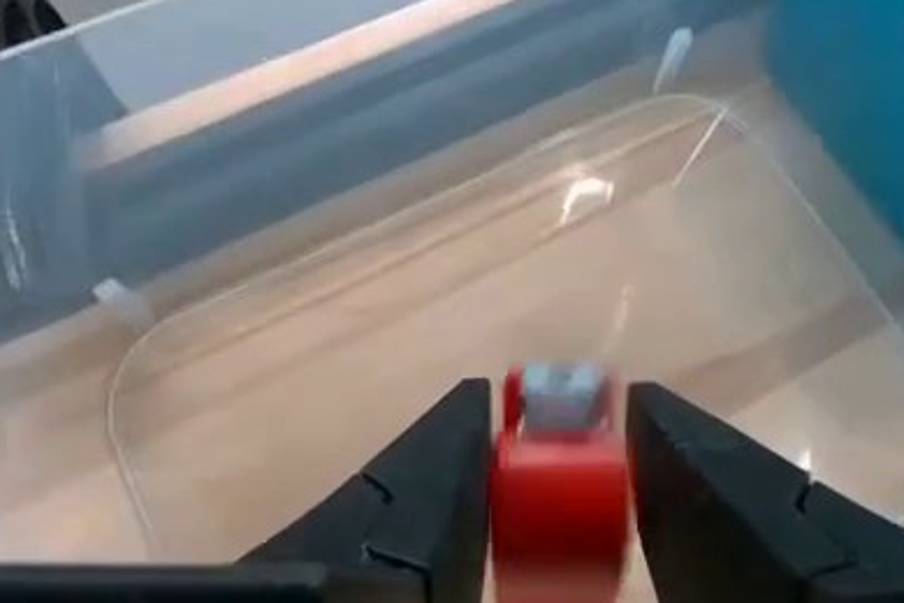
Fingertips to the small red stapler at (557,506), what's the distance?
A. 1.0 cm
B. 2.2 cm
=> B
